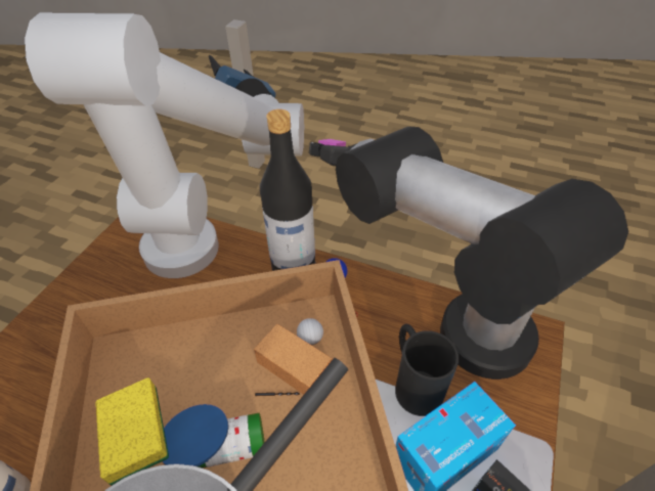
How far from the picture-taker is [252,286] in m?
0.71

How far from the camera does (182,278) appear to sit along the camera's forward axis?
2.615 feet

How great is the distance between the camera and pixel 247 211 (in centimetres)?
198.6

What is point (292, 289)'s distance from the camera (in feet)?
2.41

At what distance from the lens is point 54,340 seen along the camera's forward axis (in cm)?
71.8

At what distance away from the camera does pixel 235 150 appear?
7.487ft

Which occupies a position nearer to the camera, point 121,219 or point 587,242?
point 587,242

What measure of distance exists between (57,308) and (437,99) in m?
2.29

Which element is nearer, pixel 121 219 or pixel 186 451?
pixel 186 451

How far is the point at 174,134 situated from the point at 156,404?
2048mm

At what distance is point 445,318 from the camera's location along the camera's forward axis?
0.69 meters

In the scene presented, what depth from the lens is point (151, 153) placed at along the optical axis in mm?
632

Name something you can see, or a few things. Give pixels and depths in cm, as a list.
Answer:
- sponge (130, 432): 54.0 cm
- box (291, 358): 64.3 cm
- mug (429, 362): 64.6 cm
- ball (310, 330): 67.6 cm

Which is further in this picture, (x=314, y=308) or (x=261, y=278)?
(x=314, y=308)

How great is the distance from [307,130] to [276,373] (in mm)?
1899

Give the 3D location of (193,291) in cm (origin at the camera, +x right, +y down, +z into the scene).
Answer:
(-19.7, 6.7, 68.7)

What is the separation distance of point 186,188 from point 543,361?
0.59m

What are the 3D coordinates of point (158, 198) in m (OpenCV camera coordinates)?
(-0.252, -0.069, 0.692)
